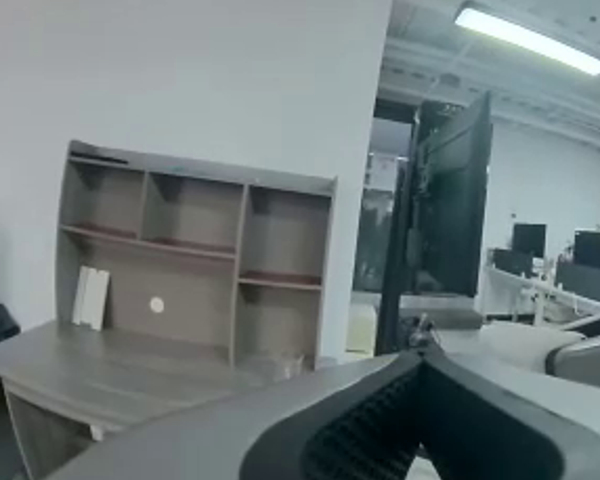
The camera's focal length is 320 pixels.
Please report the distance between the lens and the spot at pixel x=397, y=118. Give it in m. Leave out the unit. 3.40
So how far away from us is the spot at pixel x=577, y=34 in this picture? Give it in m. Leave out the unit. 1.52
How far apart are the spot at pixel x=397, y=118 and the spot at pixel x=215, y=133 in real space, point to point? Give it in m. Leave out the unit. 2.90
Find the real distance, not the image one, between the spot at pixel x=577, y=34 and the spot at pixel x=366, y=311. Give it in m. Leave out the unit. 2.78
